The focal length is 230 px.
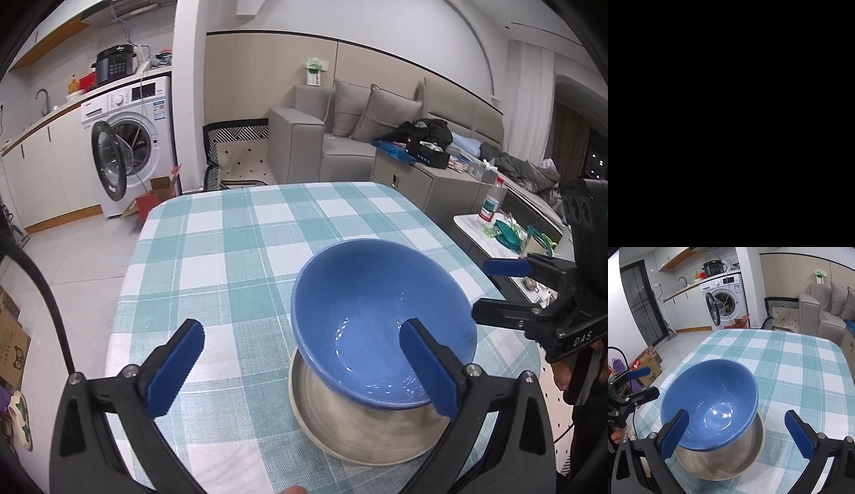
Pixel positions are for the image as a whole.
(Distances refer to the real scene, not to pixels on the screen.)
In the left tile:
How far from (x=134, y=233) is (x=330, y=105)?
1623 mm

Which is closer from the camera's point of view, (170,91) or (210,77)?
(170,91)

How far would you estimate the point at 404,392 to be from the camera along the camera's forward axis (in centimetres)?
16.4

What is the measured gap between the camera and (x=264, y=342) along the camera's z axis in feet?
0.877

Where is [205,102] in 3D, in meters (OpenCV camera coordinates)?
(-0.754, -1.152, 1.407)

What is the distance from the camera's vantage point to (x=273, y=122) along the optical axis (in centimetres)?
144.8

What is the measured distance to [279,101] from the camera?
156.1 centimetres

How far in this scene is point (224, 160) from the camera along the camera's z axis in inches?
69.06

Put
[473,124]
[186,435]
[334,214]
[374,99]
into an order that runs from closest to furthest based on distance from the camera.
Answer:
[186,435], [334,214], [374,99], [473,124]

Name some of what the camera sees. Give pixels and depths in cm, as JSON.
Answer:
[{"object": "desk", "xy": [236, 243], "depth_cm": 40.8}, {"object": "plate", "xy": [342, 430], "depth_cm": 17.6}]

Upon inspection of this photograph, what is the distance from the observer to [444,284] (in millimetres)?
205

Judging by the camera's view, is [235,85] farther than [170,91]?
Yes

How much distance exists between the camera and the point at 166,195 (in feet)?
3.626

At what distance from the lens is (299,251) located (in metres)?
0.404

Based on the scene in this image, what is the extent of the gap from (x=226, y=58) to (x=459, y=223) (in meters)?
1.832

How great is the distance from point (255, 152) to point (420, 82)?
5.844 ft

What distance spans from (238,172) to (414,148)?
138.7cm

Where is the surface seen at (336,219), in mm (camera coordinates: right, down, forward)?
(73, -71, 495)
